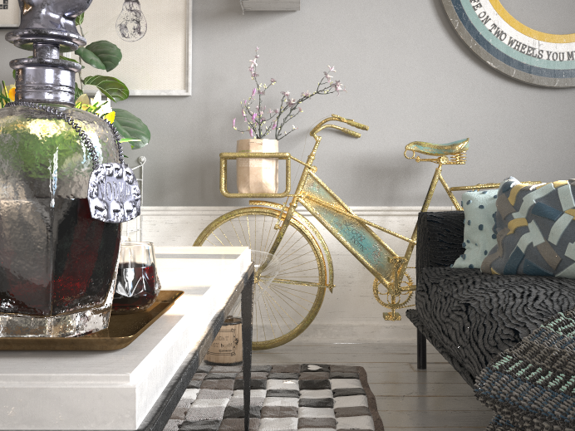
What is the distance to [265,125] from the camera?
3.29 metres

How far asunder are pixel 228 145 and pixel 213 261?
176 cm

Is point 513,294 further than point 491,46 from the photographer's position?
No

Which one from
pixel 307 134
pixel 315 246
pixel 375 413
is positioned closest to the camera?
pixel 375 413

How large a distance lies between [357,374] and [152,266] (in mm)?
1869

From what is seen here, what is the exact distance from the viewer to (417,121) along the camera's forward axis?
3280 millimetres

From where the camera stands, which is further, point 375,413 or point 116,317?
point 375,413

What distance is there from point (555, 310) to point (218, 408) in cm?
106

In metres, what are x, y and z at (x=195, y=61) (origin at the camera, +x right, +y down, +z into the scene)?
(-0.42, -0.70, 3.29)

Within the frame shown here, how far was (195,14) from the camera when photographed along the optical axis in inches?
129

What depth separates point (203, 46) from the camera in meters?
3.28

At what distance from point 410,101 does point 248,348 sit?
166cm

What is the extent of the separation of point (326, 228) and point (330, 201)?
0.76 feet

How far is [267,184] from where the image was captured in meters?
3.05

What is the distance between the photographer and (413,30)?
3268 millimetres

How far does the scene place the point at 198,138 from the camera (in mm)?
3295

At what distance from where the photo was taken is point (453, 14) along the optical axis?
3.23 meters

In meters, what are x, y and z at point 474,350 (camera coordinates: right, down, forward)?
(0.42, 0.30, 1.69)

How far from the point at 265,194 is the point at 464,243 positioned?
0.88 metres

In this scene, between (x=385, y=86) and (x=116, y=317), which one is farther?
(x=385, y=86)

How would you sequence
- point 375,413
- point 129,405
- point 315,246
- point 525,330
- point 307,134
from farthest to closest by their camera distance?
point 307,134, point 315,246, point 375,413, point 525,330, point 129,405

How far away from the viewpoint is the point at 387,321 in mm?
3307

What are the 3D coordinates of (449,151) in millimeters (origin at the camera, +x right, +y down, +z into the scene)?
(667, -263, 3000)
